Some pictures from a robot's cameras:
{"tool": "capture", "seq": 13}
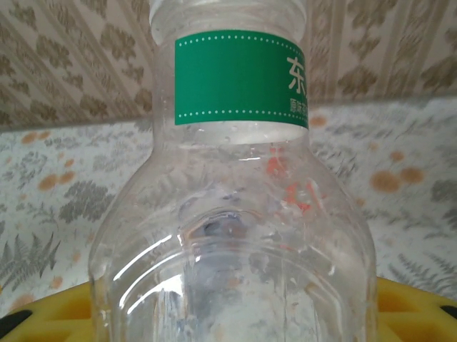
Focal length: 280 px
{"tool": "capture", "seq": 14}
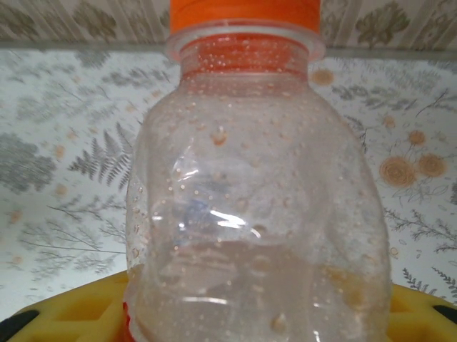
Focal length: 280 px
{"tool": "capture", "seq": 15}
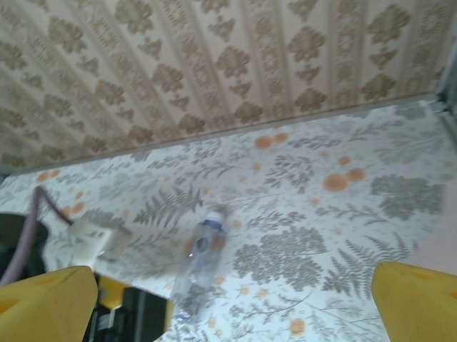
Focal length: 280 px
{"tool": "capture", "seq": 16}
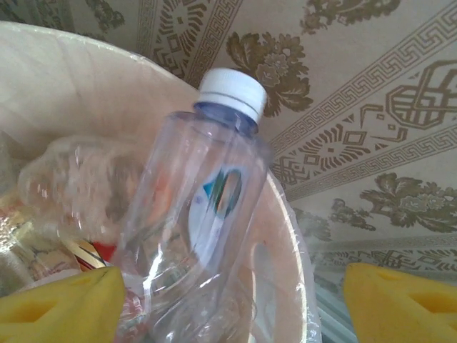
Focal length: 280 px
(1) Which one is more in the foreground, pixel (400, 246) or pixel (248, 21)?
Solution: Pixel (248, 21).
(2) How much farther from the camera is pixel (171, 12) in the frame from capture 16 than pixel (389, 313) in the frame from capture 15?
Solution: 10.2 centimetres.
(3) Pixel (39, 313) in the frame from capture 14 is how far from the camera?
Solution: Roughly 6.1 centimetres.
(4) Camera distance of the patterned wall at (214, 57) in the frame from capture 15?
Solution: Roughly 54.2 centimetres.
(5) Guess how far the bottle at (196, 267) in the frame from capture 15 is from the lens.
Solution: Roughly 48.2 centimetres.
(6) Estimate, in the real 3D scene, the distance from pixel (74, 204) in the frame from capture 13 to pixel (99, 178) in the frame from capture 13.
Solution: Roughly 6.6 centimetres.
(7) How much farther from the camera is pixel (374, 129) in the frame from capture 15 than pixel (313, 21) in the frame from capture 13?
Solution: 12.1 centimetres.
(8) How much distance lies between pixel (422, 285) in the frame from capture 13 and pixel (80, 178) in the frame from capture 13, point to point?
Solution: Roughly 57.7 centimetres.
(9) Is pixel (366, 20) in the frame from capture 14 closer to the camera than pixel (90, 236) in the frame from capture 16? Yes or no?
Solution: No.
